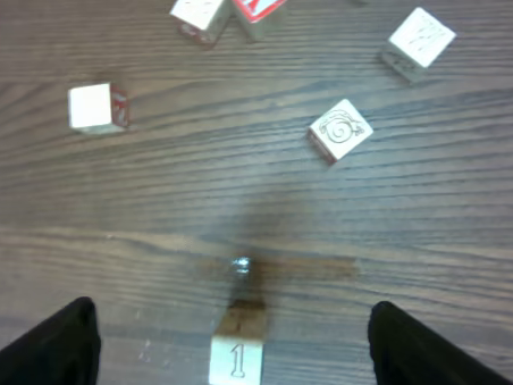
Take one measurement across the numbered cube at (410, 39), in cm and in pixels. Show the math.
Actual size ≈ 3.1 cm
Edges: (397, 28), (435, 59)
Apparent size = √((435 − 397)² + (59 − 28)²) = 49 px
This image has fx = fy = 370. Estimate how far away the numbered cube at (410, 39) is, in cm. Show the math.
Depth = focal length × actual size / apparent size = 370 × 3.1 / 49 = 23.4 cm
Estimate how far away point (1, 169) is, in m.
0.303
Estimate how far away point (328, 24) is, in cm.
27.3
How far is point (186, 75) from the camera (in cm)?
28.6
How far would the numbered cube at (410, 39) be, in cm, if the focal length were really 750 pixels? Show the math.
Depth = focal length × actual size / apparent size = 750 × 3.1 / 49 = 47.4 cm
